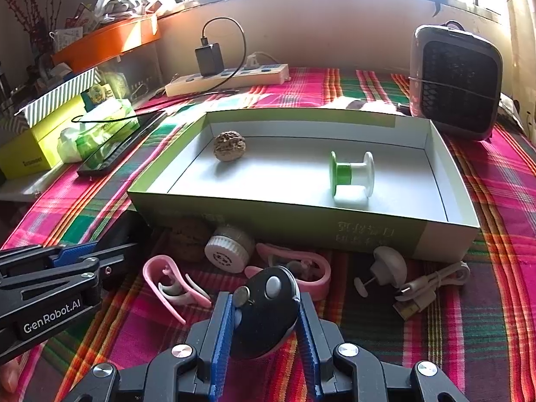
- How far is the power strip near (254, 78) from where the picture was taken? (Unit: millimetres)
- approx. 424 millimetres
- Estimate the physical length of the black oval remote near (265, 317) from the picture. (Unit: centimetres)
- approx. 3.9 centimetres
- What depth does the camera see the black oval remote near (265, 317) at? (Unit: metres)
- approx. 0.107 metres
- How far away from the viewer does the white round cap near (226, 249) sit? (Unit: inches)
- approx. 5.8 inches
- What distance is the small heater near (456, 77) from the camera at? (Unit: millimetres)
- approx. 193 millimetres
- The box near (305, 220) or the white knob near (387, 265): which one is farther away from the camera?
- the box
